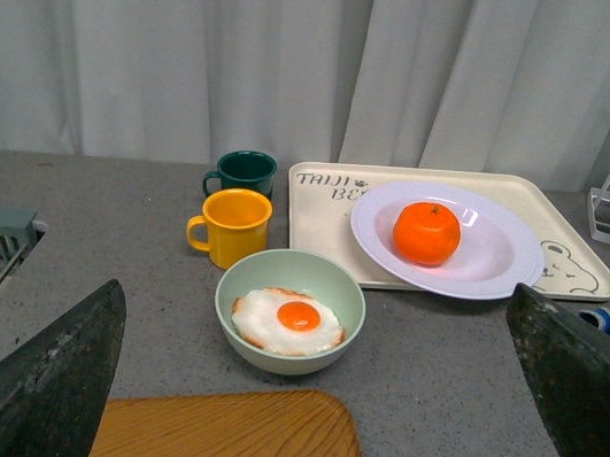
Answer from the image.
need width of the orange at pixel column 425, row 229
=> About 73 millimeters.
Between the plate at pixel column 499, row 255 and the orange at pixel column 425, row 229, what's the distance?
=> About 129 millimeters.
